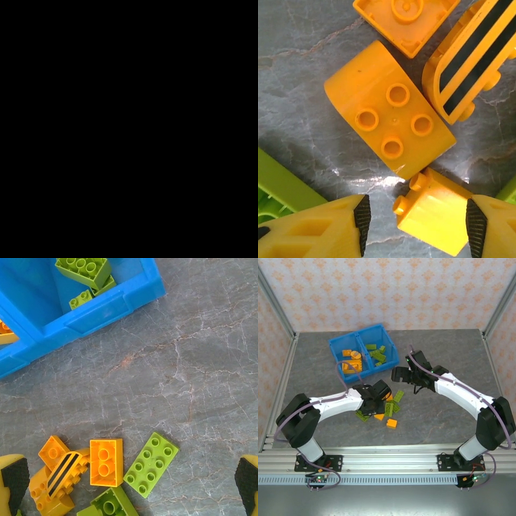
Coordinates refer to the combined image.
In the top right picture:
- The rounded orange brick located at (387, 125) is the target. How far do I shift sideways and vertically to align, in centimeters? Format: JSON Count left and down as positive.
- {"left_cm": 1.3, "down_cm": -3.0}
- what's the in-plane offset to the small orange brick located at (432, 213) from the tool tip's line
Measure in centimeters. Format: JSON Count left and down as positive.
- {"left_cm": -0.7, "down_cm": 1.8}
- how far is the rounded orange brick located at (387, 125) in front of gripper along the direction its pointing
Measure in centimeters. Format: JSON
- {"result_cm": 1.4}
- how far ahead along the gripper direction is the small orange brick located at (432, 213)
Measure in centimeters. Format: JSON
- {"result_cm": 1.1}
